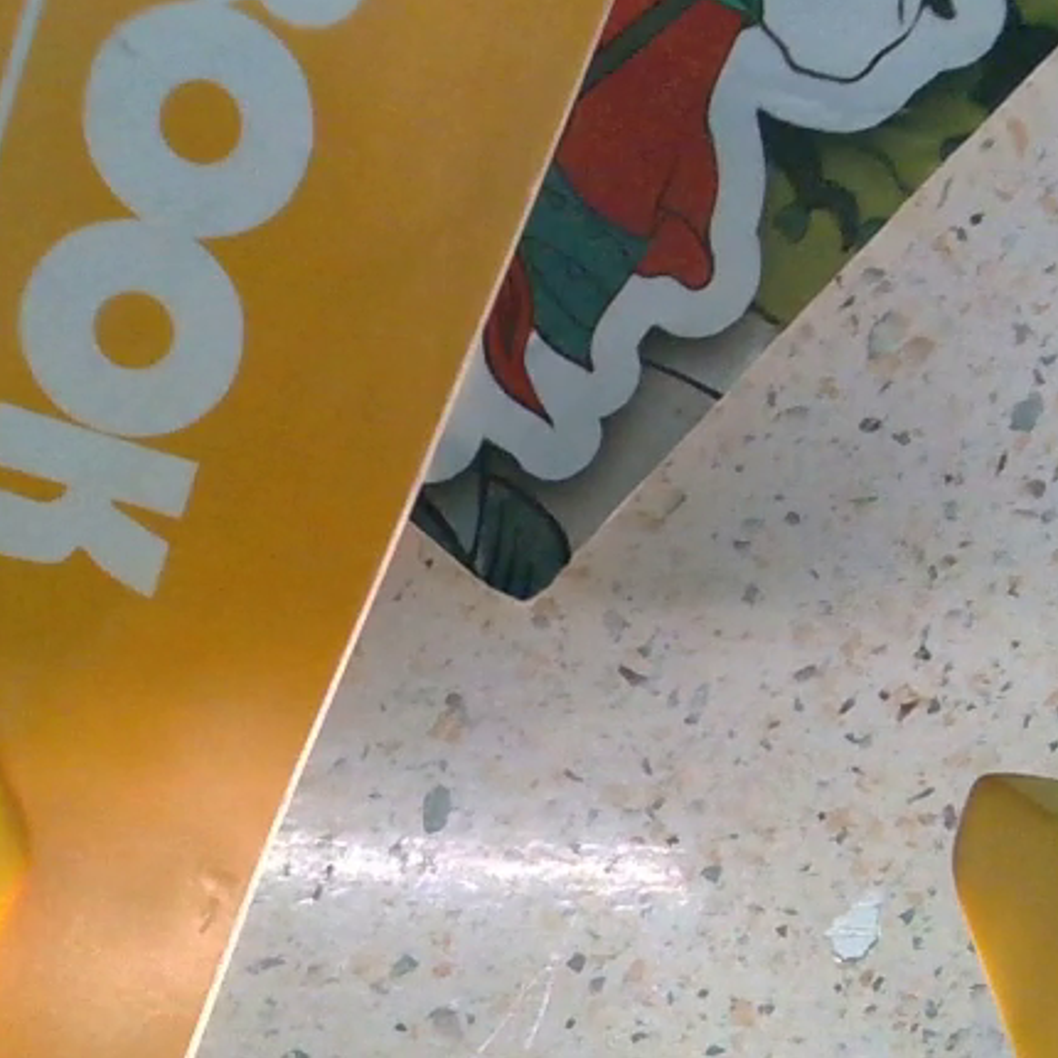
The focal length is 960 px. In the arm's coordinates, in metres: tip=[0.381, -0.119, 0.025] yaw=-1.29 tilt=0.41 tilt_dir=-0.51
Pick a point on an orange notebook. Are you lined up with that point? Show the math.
Orange notebook: at (171, 375)
Where the gripper would land: (443, 760)
Offset right in the image ≈ -0.027 m
Offset up in the image ≈ 0.044 m
Image right, in the arm's axes = (cos(yaw), sin(yaw)) = (cos(-1.29), sin(-1.29)) = (0.277, -0.961)
Image up, in the arm's axes = (-sin(yaw), cos(yaw)) = (0.961, 0.277)
Move = offset right × image right + offset up × image up = -0.027 × (0.277, -0.961) + 0.044 × (0.961, 0.277) = (0.035, 0.038) m
Target = tip + move = (0.381, -0.119) + (0.035, 0.038) = (0.416, -0.081) m
Length of the move = √(0.035² + 0.038²) = 0.052 m
Lined up (within 0.02 m)? 0.052 ≥ 0.02, so no
